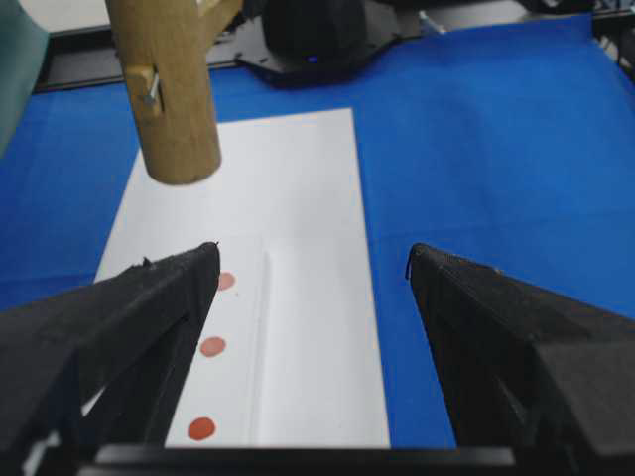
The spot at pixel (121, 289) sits 121 millimetres from the camera.
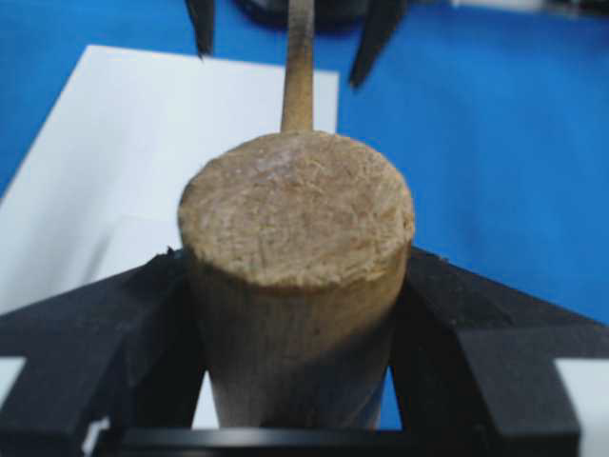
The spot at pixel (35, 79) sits 511 millimetres from the camera.
